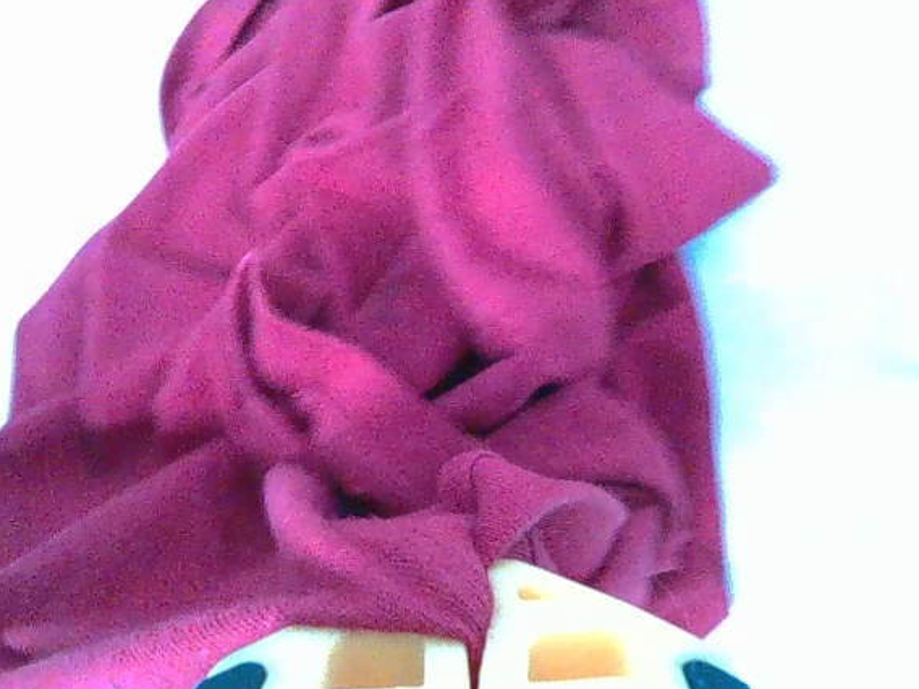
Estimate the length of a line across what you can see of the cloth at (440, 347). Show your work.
Real size ≈ 26.7 cm
Opposite edges: (16, 347), (703, 347)
Apparent size = 703 − 16 = 687 px
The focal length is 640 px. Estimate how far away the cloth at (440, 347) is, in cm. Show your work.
Distance = focal length × real size / apparent size = 640 × 26.7 / 687 = 24.9 cm
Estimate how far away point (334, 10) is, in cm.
28.1
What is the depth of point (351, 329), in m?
0.23
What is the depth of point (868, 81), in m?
0.24
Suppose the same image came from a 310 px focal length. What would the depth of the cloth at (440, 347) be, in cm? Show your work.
Distance = focal length × real size / apparent size = 310 × 26.7 / 687 = 12.0 cm
